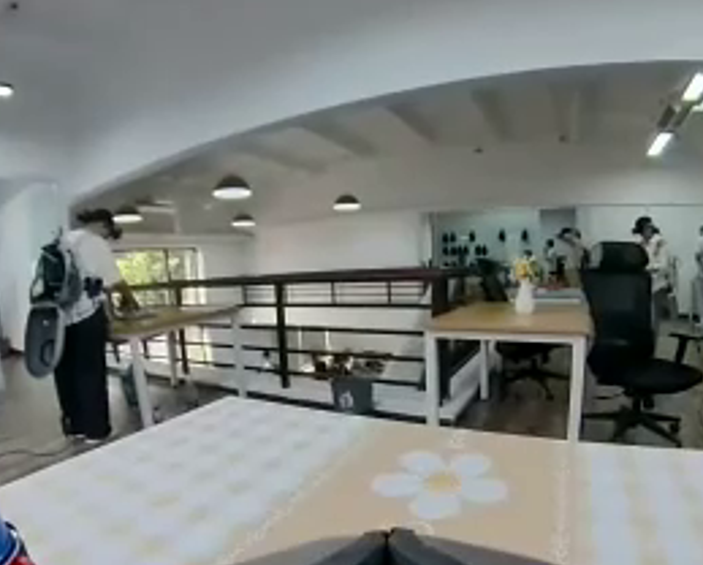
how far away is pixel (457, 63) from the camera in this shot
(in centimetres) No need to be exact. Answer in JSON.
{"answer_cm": 223}
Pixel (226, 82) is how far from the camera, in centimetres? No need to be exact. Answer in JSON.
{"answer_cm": 303}
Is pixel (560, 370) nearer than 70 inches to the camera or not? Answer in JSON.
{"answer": false}
